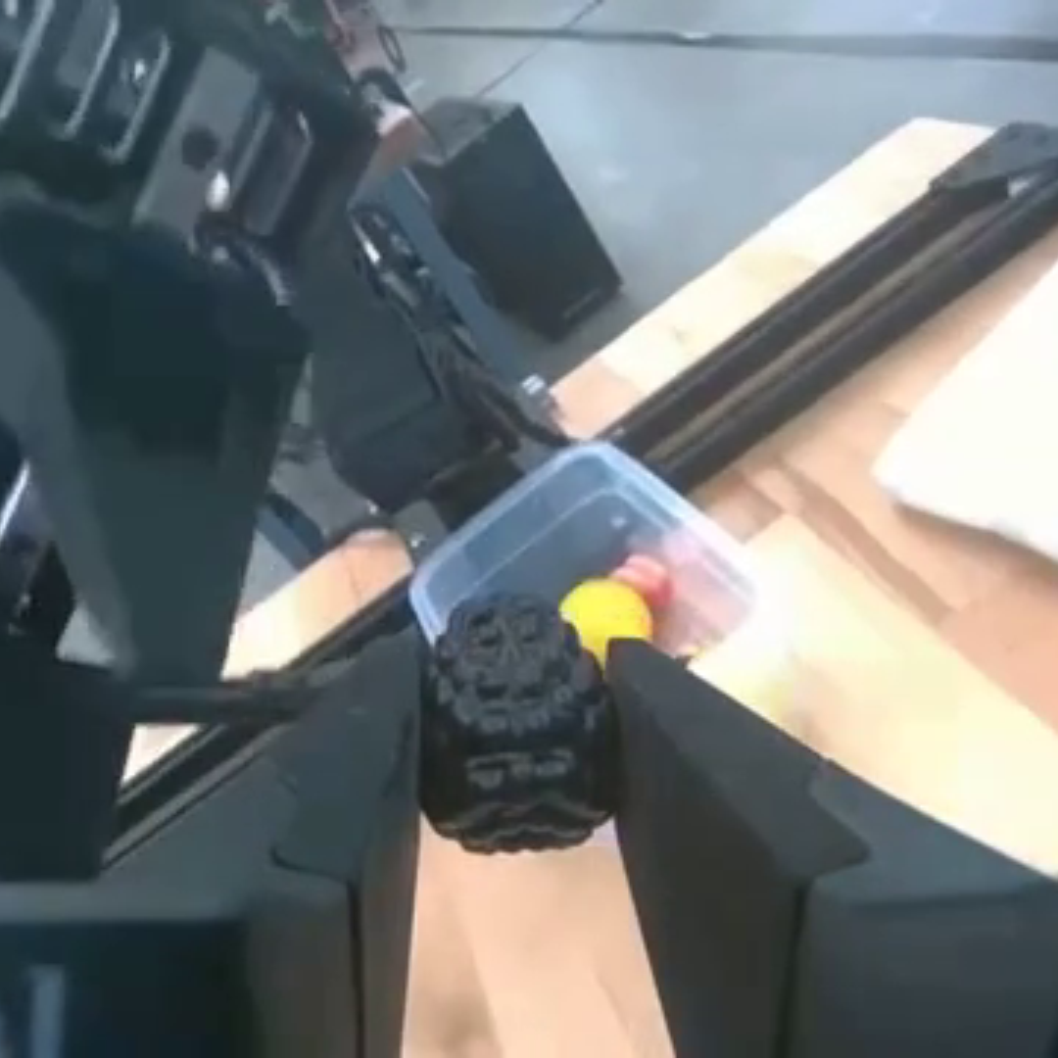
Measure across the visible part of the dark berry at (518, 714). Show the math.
Actual size ≈ 2.6 cm
Endpoints: (518, 598), (518, 850)
Size in pixels = 850 - 598 = 252 px
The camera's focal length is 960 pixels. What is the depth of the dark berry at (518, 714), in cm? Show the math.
Depth = focal length × actual size / size in pixels = 960 × 2.6 / 252 = 9.9 cm
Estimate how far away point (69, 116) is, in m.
0.16
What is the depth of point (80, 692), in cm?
17.6
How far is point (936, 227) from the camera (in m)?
0.54
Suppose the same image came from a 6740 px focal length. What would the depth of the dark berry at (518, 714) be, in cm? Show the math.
Depth = focal length × actual size / size in pixels = 6740 × 2.6 / 252 = 69.5 cm
